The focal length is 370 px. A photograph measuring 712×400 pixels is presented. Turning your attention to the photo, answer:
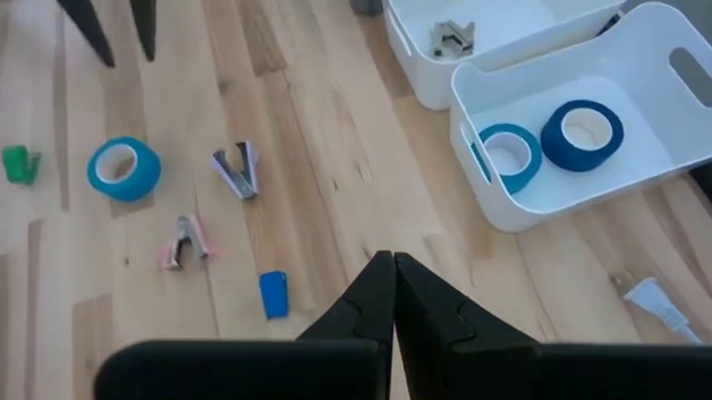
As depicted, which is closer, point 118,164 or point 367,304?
point 367,304

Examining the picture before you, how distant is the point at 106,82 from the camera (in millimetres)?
437

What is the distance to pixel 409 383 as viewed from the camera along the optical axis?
0.269 feet

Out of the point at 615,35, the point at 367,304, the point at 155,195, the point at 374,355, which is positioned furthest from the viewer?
the point at 155,195

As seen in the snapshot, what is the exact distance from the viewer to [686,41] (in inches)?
11.47

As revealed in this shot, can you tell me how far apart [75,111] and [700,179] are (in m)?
0.64

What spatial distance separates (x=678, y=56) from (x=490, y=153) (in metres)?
0.17

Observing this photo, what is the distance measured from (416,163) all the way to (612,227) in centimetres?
18.1

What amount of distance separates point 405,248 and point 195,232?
0.635 feet

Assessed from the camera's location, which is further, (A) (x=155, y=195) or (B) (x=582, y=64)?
(A) (x=155, y=195)

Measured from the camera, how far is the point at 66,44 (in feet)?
1.53

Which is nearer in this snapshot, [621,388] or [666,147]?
[621,388]

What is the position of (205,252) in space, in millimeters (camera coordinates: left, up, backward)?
(134, -47, -331)

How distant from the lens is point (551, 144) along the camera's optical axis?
33.0cm

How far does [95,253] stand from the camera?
0.36 m

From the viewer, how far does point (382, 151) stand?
368mm

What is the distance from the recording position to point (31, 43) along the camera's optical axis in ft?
1.55

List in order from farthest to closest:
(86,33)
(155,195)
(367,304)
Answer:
(155,195), (86,33), (367,304)

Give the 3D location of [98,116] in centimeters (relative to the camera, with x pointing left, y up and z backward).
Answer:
(29.4, 9.5, -42.1)

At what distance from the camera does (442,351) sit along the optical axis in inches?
2.35

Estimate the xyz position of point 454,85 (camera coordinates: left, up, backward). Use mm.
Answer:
(-77, 90, -291)

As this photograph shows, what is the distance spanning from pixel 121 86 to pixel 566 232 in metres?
0.50

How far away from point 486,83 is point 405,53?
0.08 meters
